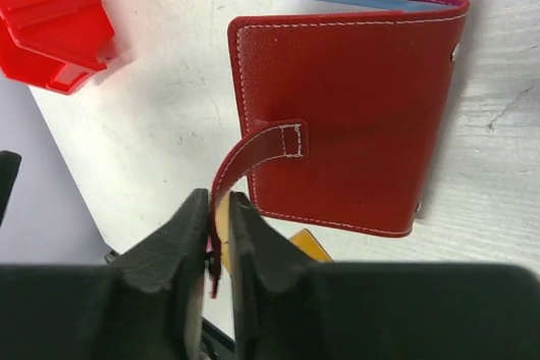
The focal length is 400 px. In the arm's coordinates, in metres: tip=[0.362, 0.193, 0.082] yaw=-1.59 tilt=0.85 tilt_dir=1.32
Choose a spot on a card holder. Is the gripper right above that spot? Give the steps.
Card holder: pixel (342, 93)
Where the gripper would land: (258, 169)
Offset right in the picture: about 0.013 m
Offset up in the picture: about 0.031 m
Picture right, in the arm's axes = (cos(yaw), sin(yaw)) = (cos(-1.59), sin(-1.59)) = (-0.019, -1.000)
Picture up, in the arm's axes = (-sin(yaw), cos(yaw)) = (1.000, -0.019)
Move = offset right * picture right + offset up * picture up = 0.013 * (-0.019, -1.000) + 0.031 * (1.000, -0.019) = (0.031, -0.014) m
Target = tip + move = (0.362, 0.193) + (0.031, -0.014) = (0.393, 0.179) m
Length of the move = sqrt(0.031^2 + (-0.014)^2) = 0.034 m
Lined up (within 0.02 m)? 0.034 >= 0.02, so no
